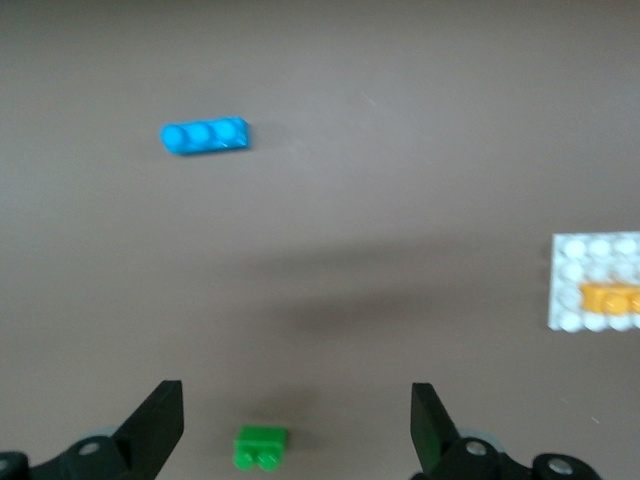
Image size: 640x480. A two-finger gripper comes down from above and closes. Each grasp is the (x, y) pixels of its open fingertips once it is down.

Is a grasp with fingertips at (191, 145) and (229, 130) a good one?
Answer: No

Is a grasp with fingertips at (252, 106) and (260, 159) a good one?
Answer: No

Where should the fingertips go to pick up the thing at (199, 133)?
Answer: [[207, 116], [213, 159]]

